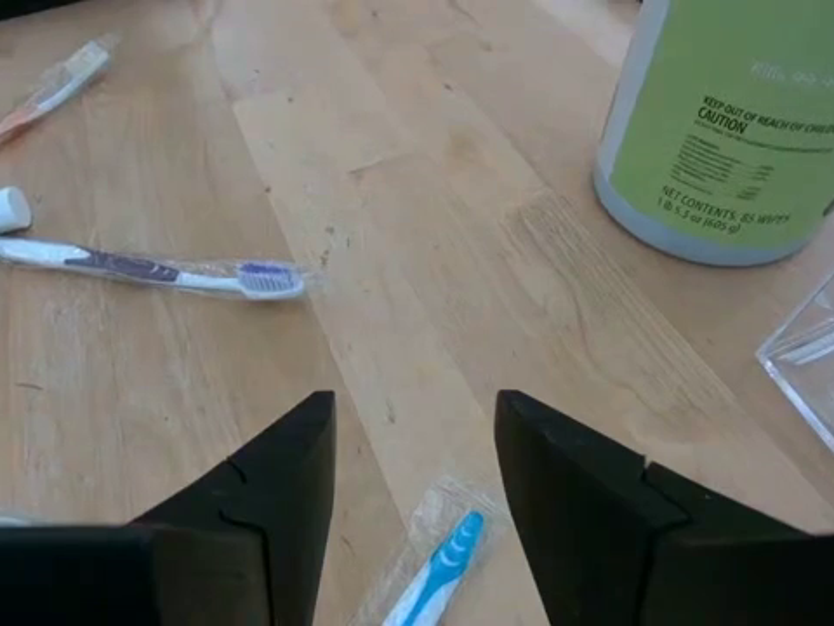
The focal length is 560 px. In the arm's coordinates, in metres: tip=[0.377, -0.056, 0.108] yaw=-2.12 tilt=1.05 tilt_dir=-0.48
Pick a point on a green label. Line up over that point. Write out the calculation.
Green label: at (772, 110)
Where the gripper would land: (424, 566)
Error right in the picture: about 0.130 m
Error up in the picture: about 0.124 m
Picture right, in the arm's axes = (cos(yaw), sin(yaw)) = (cos(-2.12), sin(-2.12)) = (-0.522, -0.853)
Picture up, in the arm's axes = (-sin(yaw), cos(yaw)) = (0.853, -0.522)
Move = error right * picture right + error up * picture up = 0.130 * (-0.522, -0.853) + 0.124 * (0.853, -0.522) = (0.038, -0.176) m
Target = tip + move = (0.377, -0.056) + (0.038, -0.176) = (0.415, -0.232) m
Length of the move = sqrt(0.038^2 + (-0.176)^2) = 0.180 m
Lined up already (within 0.02 m)? 0.180 >= 0.02, so no
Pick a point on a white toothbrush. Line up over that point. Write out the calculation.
White toothbrush: at (266, 279)
Where the gripper would land: (424, 566)
Error right in the picture: about -0.063 m
Error up in the picture: about 0.118 m
Picture right, in the arm's axes = (cos(yaw), sin(yaw)) = (cos(-2.12), sin(-2.12)) = (-0.522, -0.853)
Picture up, in the arm's axes = (-sin(yaw), cos(yaw)) = (0.853, -0.522)
Move = error right * picture right + error up * picture up = -0.063 * (-0.522, -0.853) + 0.118 * (0.853, -0.522) = (0.134, -0.008) m
Target = tip + move = (0.377, -0.056) + (0.134, -0.008) = (0.511, -0.064) m
Length of the move = sqrt(0.134^2 + (-0.008)^2) = 0.134 m
Lined up already (within 0.02 m)? 0.134 >= 0.02, so no
